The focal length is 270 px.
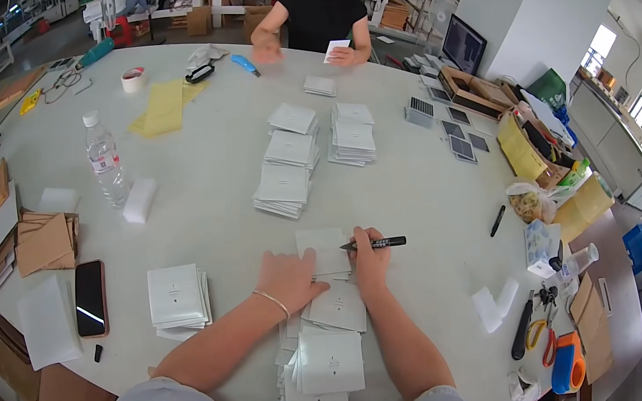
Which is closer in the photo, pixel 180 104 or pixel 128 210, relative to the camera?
pixel 128 210

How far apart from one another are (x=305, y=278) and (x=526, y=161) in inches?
30.82

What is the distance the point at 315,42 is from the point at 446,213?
32.77 inches

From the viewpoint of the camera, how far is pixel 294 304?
0.358 metres

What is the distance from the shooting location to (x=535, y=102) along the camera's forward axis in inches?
35.89

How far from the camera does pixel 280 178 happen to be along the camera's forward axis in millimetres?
541

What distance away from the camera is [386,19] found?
105.97 inches

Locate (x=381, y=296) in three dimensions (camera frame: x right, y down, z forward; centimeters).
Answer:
(9.5, 15.2, 40.4)

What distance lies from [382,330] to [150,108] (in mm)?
836

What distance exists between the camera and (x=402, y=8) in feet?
9.138

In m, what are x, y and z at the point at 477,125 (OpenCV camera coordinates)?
(0.590, -0.283, 0.878)

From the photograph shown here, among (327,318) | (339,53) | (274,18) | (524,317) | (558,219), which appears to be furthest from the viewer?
(274,18)

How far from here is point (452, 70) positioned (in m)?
1.003

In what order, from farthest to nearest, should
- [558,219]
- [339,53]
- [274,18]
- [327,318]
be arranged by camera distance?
[274,18]
[339,53]
[558,219]
[327,318]

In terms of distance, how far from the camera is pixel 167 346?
0.381m

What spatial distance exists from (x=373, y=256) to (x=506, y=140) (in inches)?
28.80

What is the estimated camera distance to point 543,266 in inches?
19.74

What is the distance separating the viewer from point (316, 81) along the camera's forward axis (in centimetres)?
83.2

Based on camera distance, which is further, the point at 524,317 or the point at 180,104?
the point at 180,104

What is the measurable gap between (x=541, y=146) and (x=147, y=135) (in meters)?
1.150

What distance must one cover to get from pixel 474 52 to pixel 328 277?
1.381 m

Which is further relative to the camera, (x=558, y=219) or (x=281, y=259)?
(x=558, y=219)

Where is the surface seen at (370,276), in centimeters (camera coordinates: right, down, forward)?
(7.8, 12.0, 41.5)
